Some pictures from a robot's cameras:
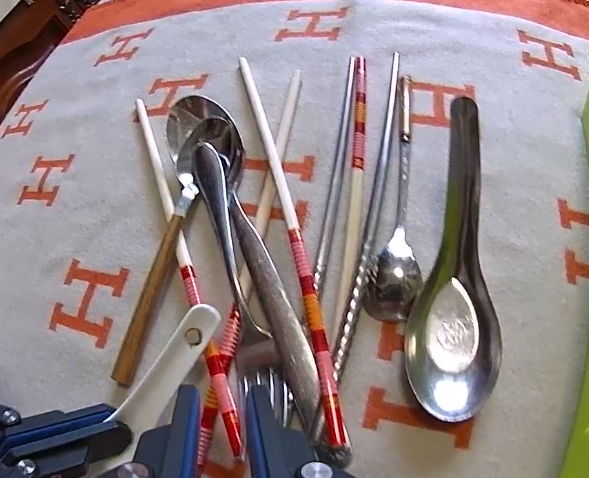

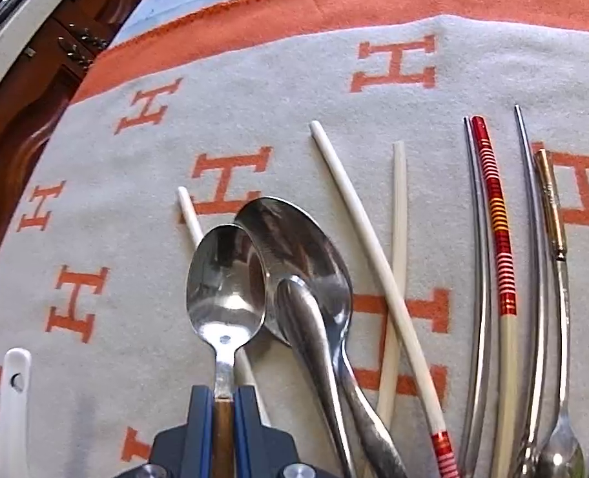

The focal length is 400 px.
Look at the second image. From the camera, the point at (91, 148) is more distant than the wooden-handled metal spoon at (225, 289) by 141 millimeters.
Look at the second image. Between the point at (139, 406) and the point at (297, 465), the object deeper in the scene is the point at (139, 406).
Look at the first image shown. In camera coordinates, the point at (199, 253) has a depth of 190 millimeters.
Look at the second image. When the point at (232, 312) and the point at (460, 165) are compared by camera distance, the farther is the point at (460, 165).
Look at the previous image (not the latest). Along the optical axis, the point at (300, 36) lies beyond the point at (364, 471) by 126 millimeters.
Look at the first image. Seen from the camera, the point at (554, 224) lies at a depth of 164 millimeters.
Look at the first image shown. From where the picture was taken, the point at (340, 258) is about 176 millimeters away.
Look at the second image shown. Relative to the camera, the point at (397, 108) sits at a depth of 185 millimeters.
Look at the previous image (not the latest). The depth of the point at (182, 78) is 262 millimeters.
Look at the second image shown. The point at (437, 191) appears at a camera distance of 158 millimeters.
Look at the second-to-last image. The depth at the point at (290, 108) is 221 millimeters.
